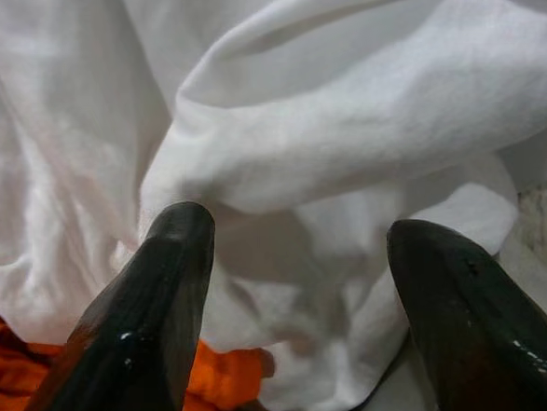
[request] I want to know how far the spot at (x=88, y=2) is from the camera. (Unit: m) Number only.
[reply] 0.092
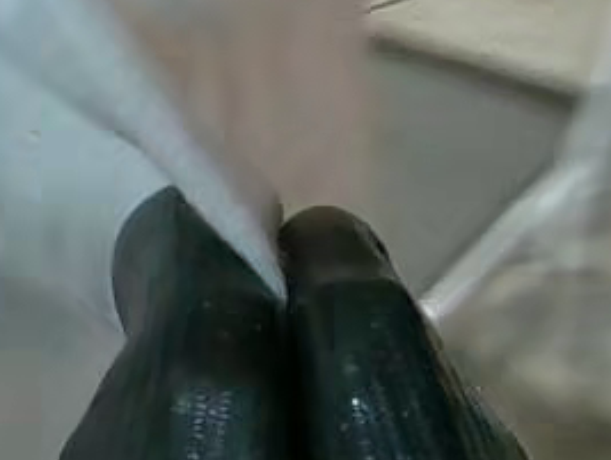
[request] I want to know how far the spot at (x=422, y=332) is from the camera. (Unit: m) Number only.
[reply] 0.069
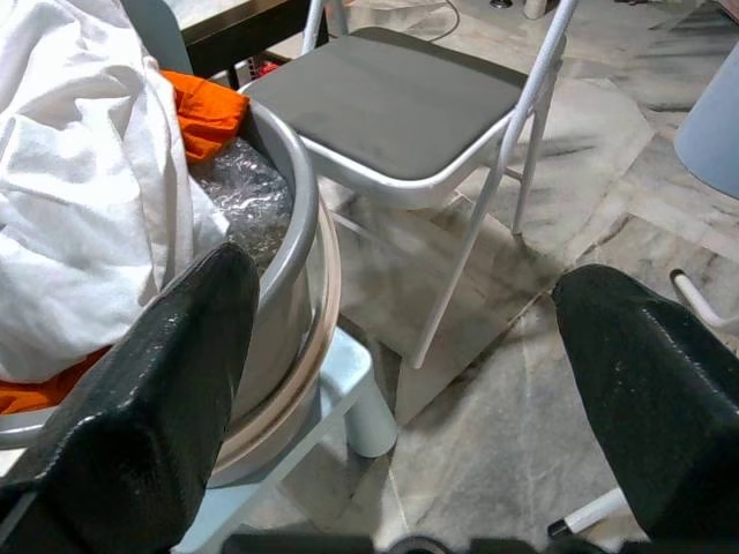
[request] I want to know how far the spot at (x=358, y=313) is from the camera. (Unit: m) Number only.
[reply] 0.963
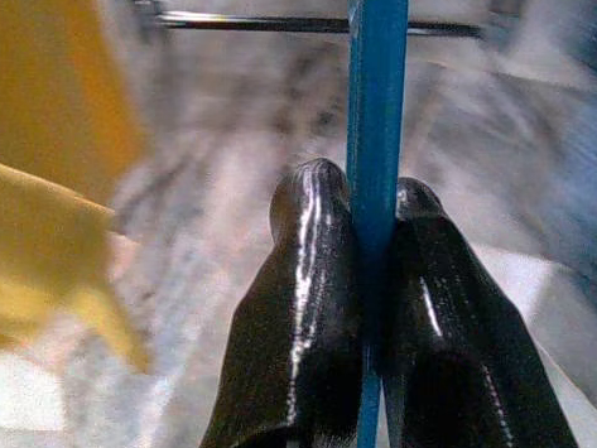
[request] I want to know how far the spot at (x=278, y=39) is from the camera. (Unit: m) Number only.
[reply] 0.861
